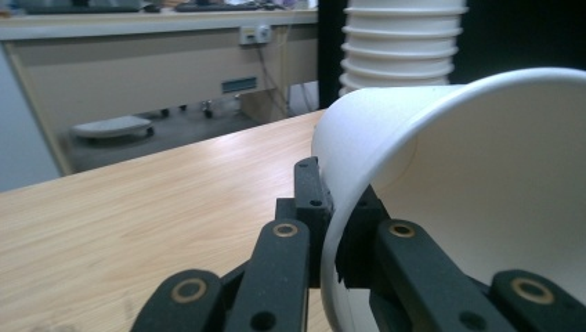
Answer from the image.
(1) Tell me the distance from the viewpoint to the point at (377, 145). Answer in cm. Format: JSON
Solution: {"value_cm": 7.4}
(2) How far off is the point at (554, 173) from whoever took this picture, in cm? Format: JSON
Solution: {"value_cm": 11.4}
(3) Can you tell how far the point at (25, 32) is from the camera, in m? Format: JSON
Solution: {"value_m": 1.064}
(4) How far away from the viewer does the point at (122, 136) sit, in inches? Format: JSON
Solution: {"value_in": 74.6}
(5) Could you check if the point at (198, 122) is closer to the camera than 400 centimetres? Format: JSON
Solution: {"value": true}
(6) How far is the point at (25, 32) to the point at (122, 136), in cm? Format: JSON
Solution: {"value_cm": 88.7}
